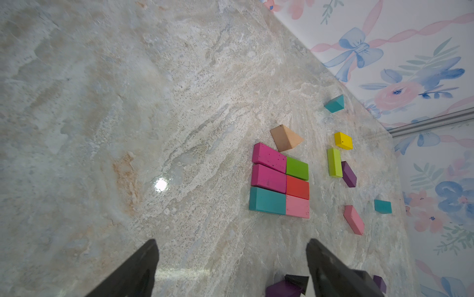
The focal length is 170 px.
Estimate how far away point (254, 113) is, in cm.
28.0
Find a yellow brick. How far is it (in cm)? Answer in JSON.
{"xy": [343, 139], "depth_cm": 41.2}
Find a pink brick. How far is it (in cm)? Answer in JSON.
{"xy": [267, 157], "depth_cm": 25.4}
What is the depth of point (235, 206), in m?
0.223
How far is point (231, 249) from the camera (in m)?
0.208
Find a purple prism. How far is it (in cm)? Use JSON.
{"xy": [349, 177], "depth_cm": 39.5}
